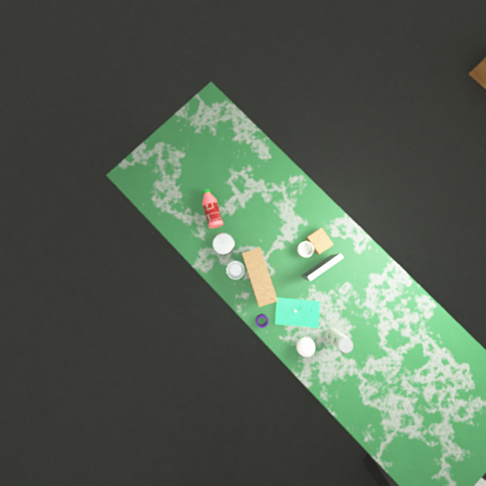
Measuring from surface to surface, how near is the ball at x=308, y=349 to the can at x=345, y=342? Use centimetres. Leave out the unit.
5.5
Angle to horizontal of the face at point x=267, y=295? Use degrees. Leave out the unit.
0
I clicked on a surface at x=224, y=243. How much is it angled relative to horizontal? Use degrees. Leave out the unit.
0
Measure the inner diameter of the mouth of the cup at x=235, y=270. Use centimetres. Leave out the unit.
6.4
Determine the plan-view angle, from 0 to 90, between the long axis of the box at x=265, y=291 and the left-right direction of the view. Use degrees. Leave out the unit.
72
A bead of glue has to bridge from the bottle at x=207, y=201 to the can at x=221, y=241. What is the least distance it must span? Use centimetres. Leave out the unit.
3.2
